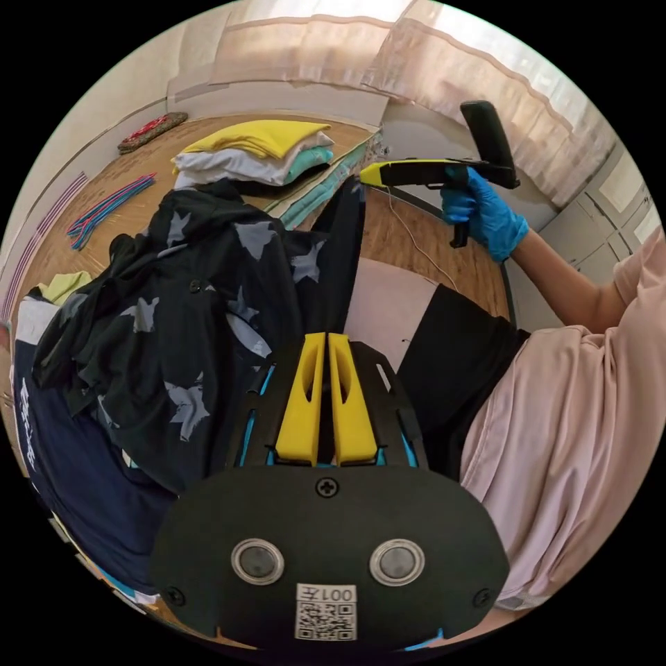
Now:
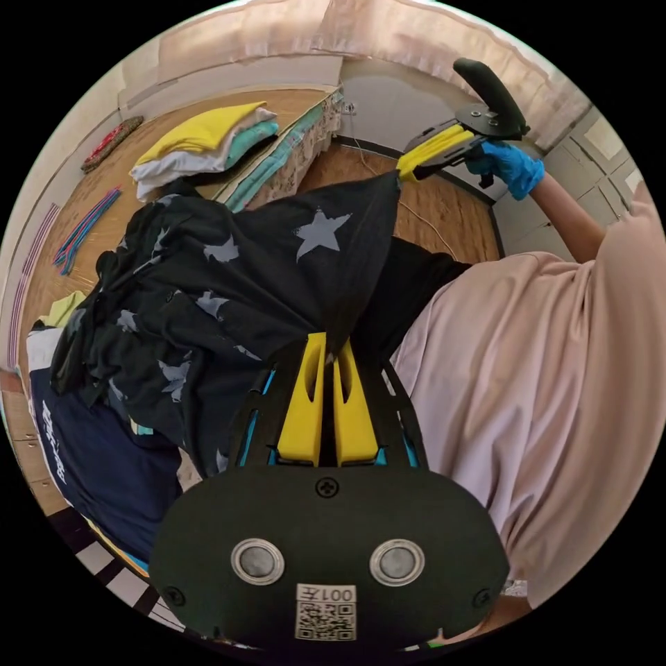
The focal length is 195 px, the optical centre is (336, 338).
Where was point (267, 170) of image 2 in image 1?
[317, 198]
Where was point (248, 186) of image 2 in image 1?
[299, 210]
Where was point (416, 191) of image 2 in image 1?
[436, 243]
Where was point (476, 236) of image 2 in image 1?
[488, 291]
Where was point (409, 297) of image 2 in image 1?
[488, 361]
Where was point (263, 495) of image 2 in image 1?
on the gripper
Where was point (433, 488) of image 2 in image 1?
on the gripper
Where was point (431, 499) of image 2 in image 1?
on the gripper
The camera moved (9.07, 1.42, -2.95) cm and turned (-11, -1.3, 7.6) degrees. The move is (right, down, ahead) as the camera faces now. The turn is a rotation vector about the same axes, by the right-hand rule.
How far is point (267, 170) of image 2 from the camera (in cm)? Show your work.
In image 1: (317, 198)
Lens distortion: too large to triangulate
Depth ~ 39.0 cm
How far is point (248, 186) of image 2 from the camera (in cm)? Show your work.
In image 1: (299, 210)
Lens distortion: too large to triangulate
Depth ~ 35.8 cm
